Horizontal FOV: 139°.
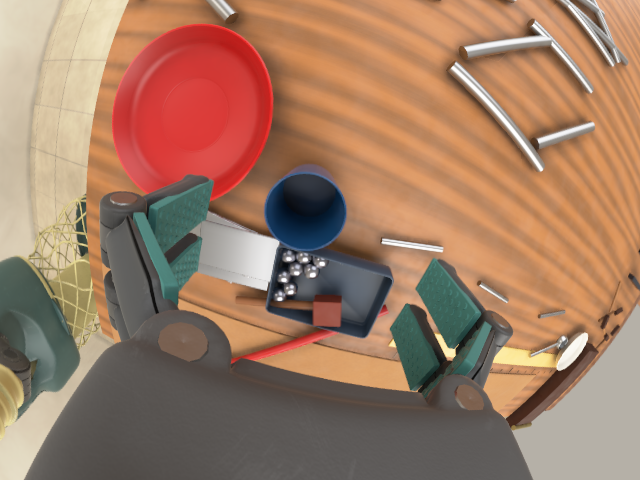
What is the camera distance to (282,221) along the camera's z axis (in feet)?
1.10

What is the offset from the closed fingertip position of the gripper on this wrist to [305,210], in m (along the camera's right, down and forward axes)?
(-0.018, -0.056, 0.258)

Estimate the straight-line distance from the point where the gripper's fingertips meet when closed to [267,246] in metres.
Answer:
0.28

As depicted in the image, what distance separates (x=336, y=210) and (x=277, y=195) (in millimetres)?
79

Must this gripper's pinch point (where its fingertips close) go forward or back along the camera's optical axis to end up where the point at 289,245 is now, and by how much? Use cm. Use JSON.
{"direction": "forward", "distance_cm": 17.1}

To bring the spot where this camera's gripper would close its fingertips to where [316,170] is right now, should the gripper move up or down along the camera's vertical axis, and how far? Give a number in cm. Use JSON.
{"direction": "up", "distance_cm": 9.1}

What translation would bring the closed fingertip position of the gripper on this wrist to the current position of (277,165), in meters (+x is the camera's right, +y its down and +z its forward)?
(-0.058, -0.120, 0.240)

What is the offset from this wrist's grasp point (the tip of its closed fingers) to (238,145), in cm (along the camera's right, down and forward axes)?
(-11.0, -14.5, 21.3)

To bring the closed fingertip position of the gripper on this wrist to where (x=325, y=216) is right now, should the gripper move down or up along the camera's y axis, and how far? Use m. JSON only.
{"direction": "up", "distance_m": 0.045}

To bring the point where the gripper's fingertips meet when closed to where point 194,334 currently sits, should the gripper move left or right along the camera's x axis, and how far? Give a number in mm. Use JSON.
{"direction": "left", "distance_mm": 16}

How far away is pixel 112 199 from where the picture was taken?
6.0 cm

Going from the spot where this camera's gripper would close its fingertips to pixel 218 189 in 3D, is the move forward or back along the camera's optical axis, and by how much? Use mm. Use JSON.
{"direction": "forward", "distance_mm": 213}

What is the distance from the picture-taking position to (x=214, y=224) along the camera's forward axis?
386 millimetres

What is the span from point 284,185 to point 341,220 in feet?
0.39

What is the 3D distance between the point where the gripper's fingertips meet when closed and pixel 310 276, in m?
0.28

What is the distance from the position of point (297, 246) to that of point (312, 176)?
0.12 meters

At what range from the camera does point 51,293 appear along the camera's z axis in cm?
51.9

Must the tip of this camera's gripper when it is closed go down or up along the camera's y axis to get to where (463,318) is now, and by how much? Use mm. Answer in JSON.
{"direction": "down", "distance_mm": 18}

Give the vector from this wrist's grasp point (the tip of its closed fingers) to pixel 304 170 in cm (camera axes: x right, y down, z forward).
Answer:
(-1.3, -8.7, 15.0)

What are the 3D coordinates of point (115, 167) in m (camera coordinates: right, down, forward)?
(-0.366, -0.130, 0.361)
